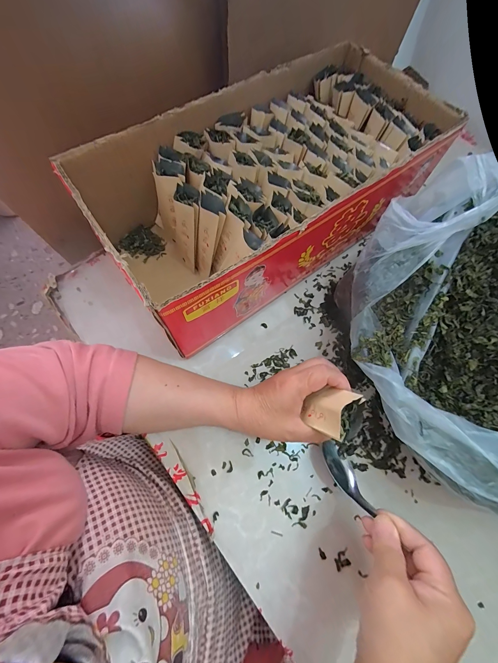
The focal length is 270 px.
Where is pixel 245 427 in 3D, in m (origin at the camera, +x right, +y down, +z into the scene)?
(-0.003, 0.103, 0.288)

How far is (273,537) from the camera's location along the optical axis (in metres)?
0.292

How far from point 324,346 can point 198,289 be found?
211 millimetres

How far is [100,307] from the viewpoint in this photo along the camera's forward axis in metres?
0.382

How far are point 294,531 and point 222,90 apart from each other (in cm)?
52.8

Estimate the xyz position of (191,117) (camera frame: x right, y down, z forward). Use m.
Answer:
(-0.071, -0.267, 0.336)

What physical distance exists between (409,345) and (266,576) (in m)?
0.281

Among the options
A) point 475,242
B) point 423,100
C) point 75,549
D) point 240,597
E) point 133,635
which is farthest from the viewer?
point 423,100

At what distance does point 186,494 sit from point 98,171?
41.6 centimetres

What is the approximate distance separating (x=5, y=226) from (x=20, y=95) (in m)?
1.175

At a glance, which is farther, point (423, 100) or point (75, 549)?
point (423, 100)

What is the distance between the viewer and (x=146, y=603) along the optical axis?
22.2cm

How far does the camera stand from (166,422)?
296 millimetres

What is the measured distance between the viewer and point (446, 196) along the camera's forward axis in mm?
303

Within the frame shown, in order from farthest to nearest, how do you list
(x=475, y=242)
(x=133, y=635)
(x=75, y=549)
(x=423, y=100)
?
1. (x=423, y=100)
2. (x=475, y=242)
3. (x=75, y=549)
4. (x=133, y=635)

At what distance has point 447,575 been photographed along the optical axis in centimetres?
20.0

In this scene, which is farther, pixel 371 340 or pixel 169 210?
pixel 169 210

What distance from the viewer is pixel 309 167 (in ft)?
1.165

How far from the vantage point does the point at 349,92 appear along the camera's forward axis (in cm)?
38.4

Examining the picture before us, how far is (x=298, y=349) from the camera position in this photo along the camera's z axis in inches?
14.48

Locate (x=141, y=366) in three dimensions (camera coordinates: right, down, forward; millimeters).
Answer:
(-116, 39, 293)

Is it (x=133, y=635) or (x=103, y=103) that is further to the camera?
(x=103, y=103)

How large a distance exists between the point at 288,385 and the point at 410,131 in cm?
37.9
